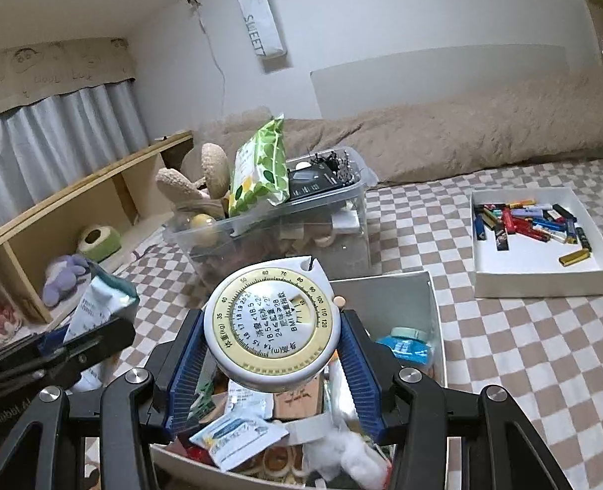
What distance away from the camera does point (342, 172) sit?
0.53m

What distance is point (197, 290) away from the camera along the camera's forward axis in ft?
2.22

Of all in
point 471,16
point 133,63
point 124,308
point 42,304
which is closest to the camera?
point 124,308

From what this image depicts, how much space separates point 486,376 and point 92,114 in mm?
1514

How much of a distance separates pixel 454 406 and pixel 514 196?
706 millimetres

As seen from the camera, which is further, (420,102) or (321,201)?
(420,102)

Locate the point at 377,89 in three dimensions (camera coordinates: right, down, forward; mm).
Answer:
(307, -595, 1058)

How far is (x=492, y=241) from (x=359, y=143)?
0.57 m

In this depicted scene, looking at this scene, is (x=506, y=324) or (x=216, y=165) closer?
(x=506, y=324)

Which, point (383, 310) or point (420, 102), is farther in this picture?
point (420, 102)

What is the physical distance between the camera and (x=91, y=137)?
103.3cm

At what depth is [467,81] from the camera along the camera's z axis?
3.081 feet

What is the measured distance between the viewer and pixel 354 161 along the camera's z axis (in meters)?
0.55

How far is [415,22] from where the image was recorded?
88.7 cm

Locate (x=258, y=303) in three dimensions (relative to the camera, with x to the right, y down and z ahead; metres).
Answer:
(-0.015, 0.021, 0.109)

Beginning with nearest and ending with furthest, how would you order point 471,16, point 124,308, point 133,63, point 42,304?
1. point 124,308
2. point 42,304
3. point 471,16
4. point 133,63

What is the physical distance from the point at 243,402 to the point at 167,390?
264 millimetres

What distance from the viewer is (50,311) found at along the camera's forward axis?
2.101ft

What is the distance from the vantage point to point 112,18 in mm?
868

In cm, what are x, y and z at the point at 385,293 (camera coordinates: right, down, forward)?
(10.7, 6.1, 37.6)

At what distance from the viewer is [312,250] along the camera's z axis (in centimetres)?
53.4

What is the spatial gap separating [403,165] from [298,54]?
0.64m
